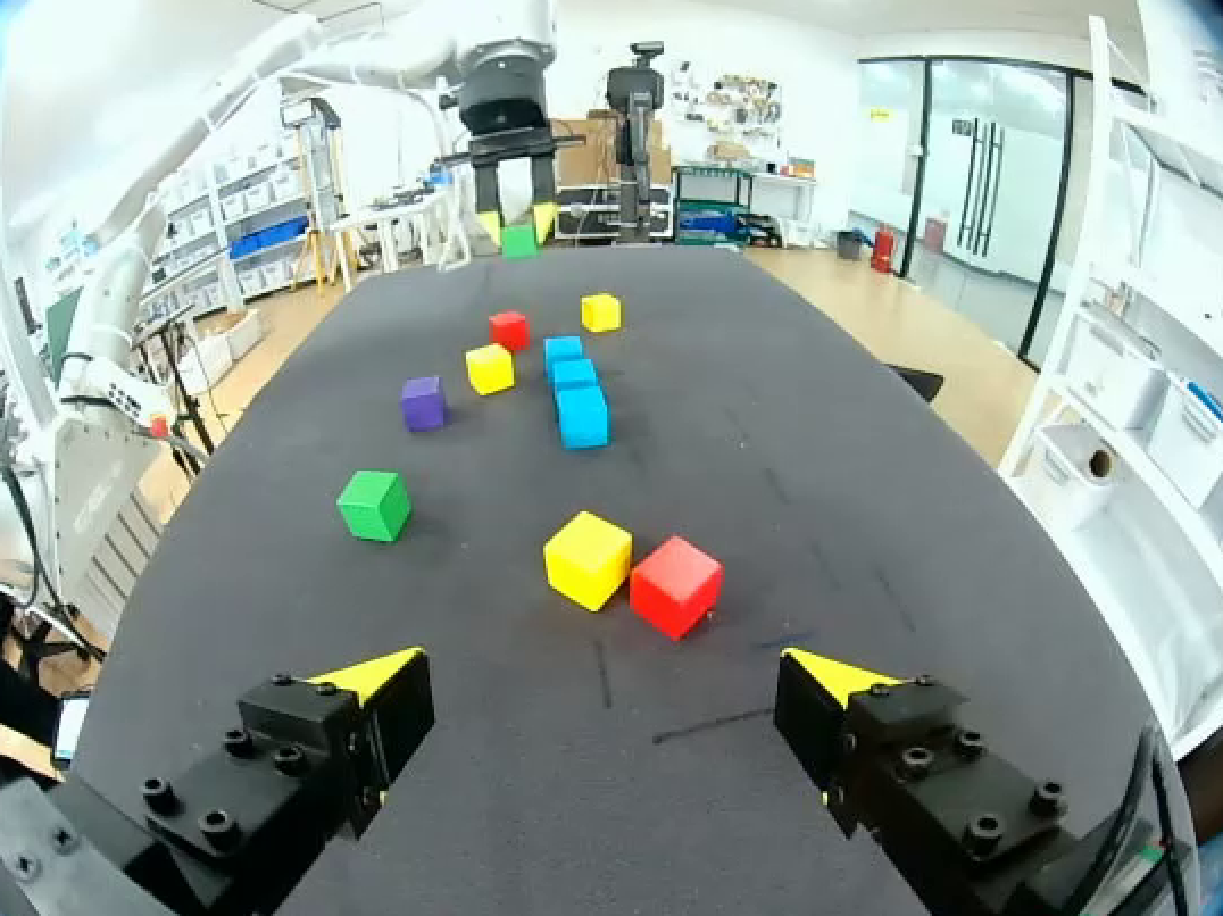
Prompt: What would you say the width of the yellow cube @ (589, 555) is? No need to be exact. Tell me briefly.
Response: Maybe 4 centimeters.

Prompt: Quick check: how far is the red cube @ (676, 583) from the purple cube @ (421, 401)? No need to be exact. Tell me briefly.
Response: Around 24 centimeters, point to point.

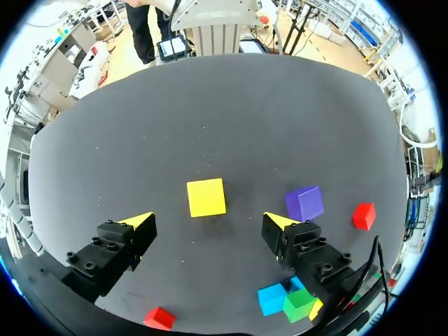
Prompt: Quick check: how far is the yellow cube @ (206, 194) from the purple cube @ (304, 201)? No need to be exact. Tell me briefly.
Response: Around 9 centimeters, point to point.

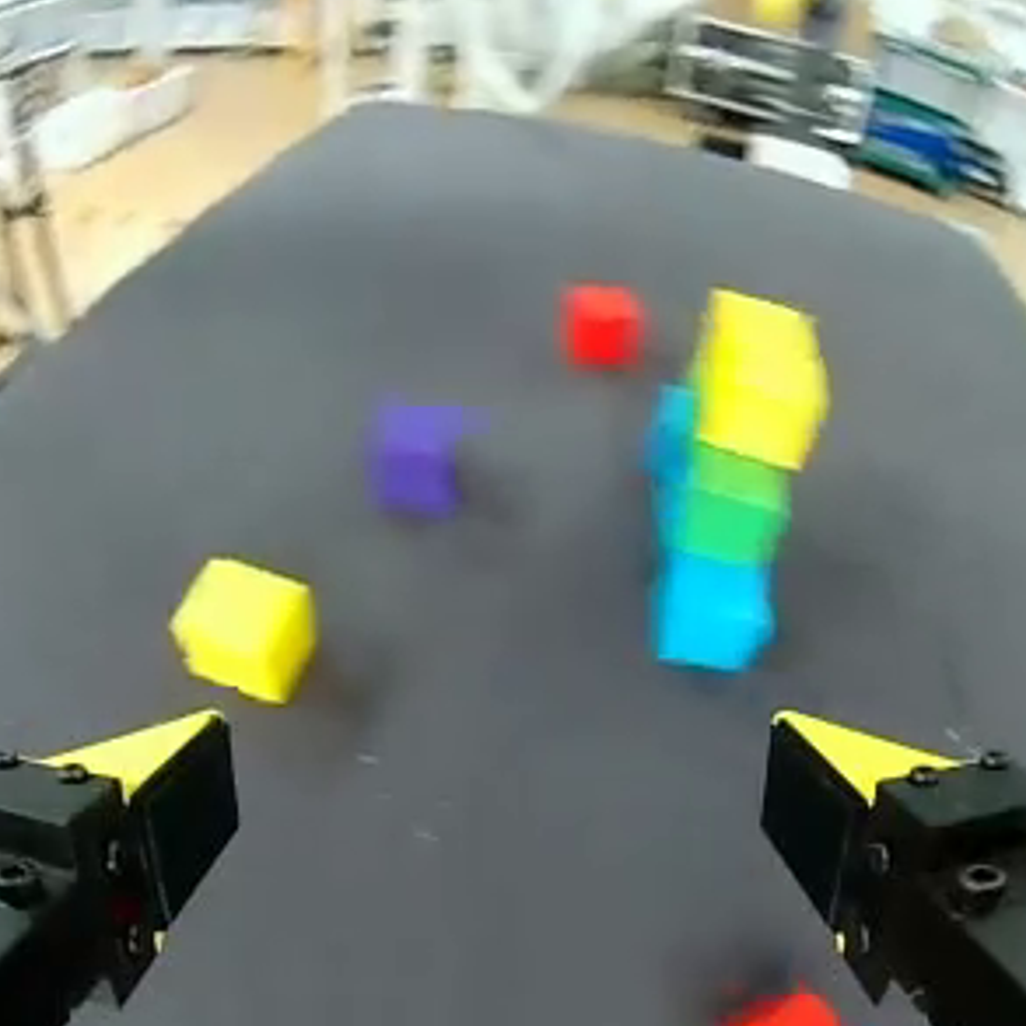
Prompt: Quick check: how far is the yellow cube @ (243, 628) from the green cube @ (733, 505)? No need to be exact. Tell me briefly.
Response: Around 16 centimeters, point to point.

